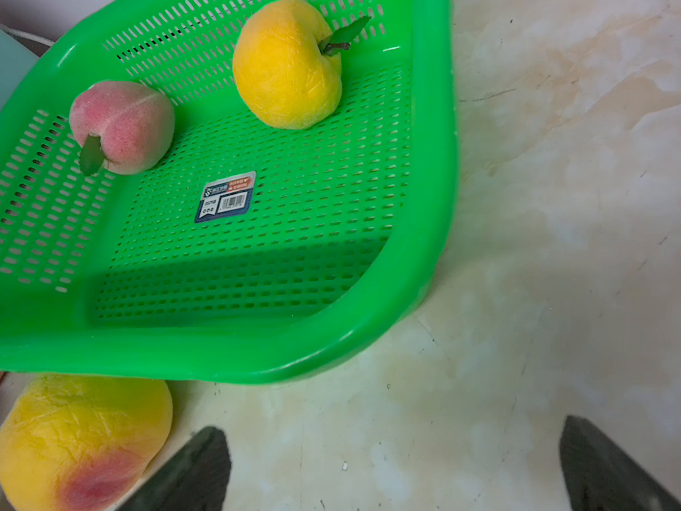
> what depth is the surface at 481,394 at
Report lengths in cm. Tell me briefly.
17.6 centimeters from the camera.
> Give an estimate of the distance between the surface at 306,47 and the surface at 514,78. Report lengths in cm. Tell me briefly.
It comes to 13.6 centimeters.
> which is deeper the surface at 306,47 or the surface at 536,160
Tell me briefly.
I think the surface at 306,47.
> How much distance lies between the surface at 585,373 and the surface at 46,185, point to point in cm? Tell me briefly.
I'd say 40.6 centimeters.
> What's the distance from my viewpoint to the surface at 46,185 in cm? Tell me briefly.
Somewhere near 35.0 centimeters.
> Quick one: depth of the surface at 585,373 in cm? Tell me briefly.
Approximately 15.5 centimeters.
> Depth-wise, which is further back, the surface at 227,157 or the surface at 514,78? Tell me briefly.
The more distant is the surface at 227,157.
